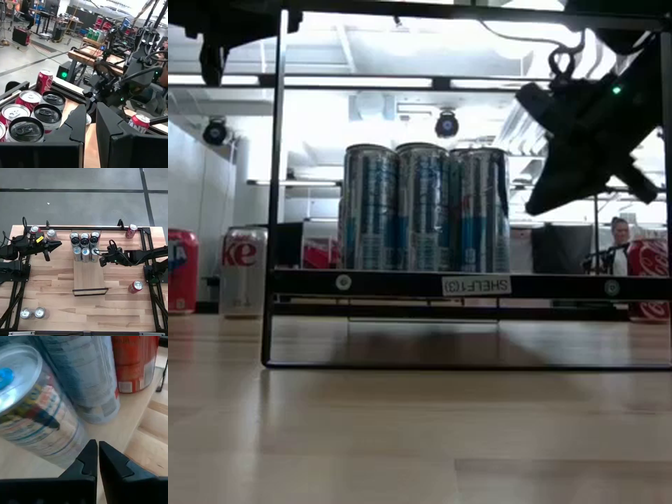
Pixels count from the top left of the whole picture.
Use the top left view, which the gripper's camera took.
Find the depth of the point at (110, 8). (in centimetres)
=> around 449 cm
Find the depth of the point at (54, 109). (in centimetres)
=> around 29 cm
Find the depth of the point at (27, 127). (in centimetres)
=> around 23 cm
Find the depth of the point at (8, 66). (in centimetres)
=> around 285 cm
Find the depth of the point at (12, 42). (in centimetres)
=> around 434 cm
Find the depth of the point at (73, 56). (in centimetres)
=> around 182 cm
